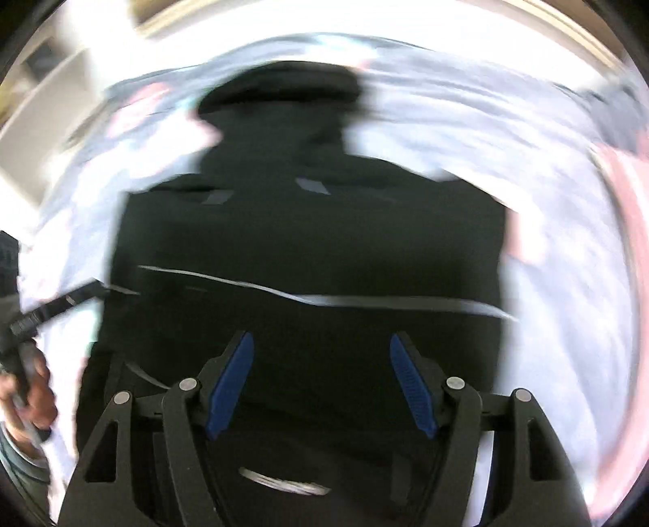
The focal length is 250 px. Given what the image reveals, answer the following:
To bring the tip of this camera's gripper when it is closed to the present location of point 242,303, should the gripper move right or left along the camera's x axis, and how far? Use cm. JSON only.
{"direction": "left", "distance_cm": 7.5}

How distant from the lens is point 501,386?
0.573ft

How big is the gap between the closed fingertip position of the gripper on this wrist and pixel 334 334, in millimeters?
69

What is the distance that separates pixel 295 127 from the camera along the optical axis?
29.1 centimetres

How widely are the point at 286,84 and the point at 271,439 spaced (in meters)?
0.425

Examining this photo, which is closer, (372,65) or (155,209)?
(155,209)

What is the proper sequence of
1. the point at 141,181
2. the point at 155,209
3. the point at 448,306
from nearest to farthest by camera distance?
the point at 448,306, the point at 155,209, the point at 141,181

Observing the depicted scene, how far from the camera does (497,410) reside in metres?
0.062

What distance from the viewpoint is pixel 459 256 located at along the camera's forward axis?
0.664 ft

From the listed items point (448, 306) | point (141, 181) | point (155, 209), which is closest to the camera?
point (448, 306)

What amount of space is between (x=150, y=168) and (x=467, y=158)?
1.722 feet

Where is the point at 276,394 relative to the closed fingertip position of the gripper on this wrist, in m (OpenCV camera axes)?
(-0.041, 0.065, 0.053)

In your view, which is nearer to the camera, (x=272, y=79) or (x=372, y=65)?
(x=272, y=79)

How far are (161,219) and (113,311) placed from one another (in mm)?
135

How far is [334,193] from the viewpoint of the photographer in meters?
0.241

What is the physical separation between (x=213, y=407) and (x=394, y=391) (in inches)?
5.92

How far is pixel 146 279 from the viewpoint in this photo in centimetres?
23.5

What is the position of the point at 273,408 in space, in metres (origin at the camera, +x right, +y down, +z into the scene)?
(-0.042, 0.114, 0.179)

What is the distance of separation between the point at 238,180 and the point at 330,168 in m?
0.107

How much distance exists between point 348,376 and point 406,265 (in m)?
0.104

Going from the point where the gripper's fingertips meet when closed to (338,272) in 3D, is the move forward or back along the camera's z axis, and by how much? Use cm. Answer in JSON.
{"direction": "forward", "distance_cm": 8.3}

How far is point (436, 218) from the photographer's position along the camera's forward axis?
217 millimetres

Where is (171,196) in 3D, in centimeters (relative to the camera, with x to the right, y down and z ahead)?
(-20.0, -9.4, 27.1)

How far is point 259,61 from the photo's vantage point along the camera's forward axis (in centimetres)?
42.0

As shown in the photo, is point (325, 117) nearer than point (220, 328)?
No

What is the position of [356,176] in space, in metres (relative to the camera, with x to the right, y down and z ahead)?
(0.032, -0.097, 0.247)

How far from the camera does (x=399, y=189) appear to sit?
23.5cm
